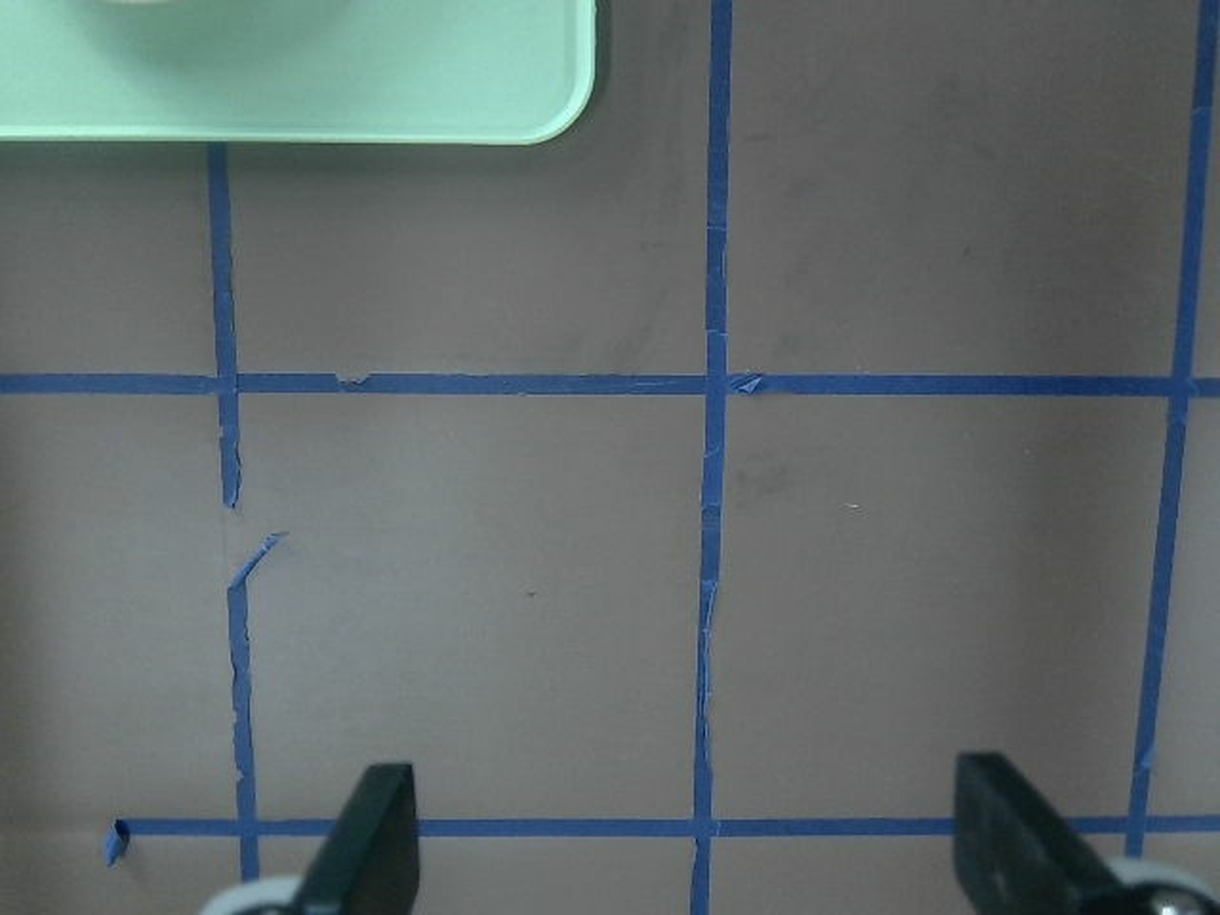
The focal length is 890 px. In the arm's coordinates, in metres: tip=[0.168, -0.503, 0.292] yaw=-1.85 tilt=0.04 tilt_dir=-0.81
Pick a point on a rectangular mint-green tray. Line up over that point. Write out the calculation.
Rectangular mint-green tray: pixel (302, 71)
Where the gripper would land: (631, 534)
Offset right in the picture ≈ -0.151 m
Offset up in the picture ≈ 0.224 m
Picture right, in the arm's axes = (cos(yaw), sin(yaw)) = (cos(-1.85), sin(-1.85)) = (-0.276, -0.961)
Picture up, in the arm's axes = (-sin(yaw), cos(yaw)) = (0.961, -0.276)
Move = offset right × picture right + offset up × picture up = -0.151 × (-0.276, -0.961) + 0.224 × (0.961, -0.276) = (0.257, 0.083) m
Target = tip + move = (0.168, -0.503) + (0.257, 0.083) = (0.425, -0.420) m
Distance to move = √(0.257² + 0.083²) = 0.270 m
Lined up to begin with (within 0.02 m)? 0.270 ≥ 0.02, so no
